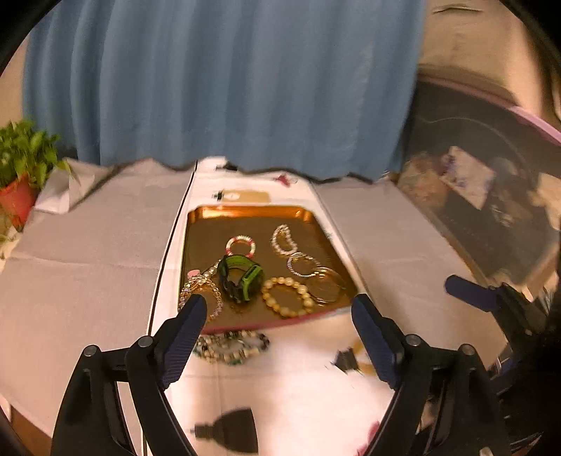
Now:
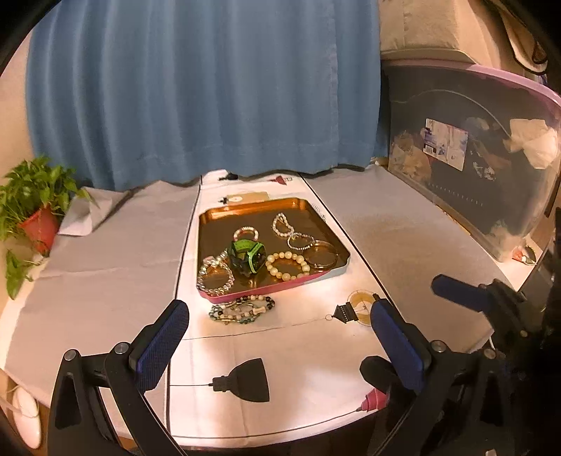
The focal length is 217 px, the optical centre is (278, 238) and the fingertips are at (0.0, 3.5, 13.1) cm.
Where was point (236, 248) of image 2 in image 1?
[229, 266]
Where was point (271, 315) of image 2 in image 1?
[264, 358]
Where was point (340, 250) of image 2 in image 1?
[346, 283]
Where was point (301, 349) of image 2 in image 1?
[294, 400]
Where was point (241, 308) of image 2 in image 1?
[229, 345]
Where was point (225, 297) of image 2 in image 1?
[211, 329]
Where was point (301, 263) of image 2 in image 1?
[303, 295]
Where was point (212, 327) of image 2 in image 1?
[195, 364]
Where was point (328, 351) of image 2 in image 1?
[325, 404]
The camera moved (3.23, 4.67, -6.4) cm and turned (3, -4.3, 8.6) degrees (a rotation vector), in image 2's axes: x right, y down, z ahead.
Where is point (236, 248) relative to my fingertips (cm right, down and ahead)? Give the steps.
Match in image 1: (229, 266)
Lens distortion: small
Without the rotation = (229, 266) rotated by (-3, 4.3, -8.6) degrees = (251, 283)
Disparity in y = 283 - 248 = 35 px
Pixels from centre = 283 - 238 = 45 px
Depth = (focal length * move down - pixels from centre * move ahead) / disparity = (217 * 4.67 - 45 * (-6.4)) / 35 = (1013.39 - (-288)) / 35 = 1301.39 / 35 = 37.2 cm
Right of the camera: about -7.3 cm
Down from the camera: about 1.8 cm
Offset = (right, down, depth) - fingertips = (-7.3, 1.8, 37.2) - (0.0, 3.5, 13.1) = (-7.3, -1.7, 24.1) cm
Between the fingers? no
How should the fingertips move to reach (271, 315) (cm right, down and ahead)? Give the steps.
Match in image 1: (264, 358)
Lens distortion: too large to triangulate
Depth: about 28.3 cm
Right of the camera: about -1.0 cm
Down from the camera: about 10.6 cm
Offset = (right, down, depth) - fingertips = (-1.0, 10.6, 28.3) - (0.0, 3.5, 13.1) = (-1.0, 7.1, 15.2) cm
Between the fingers? no
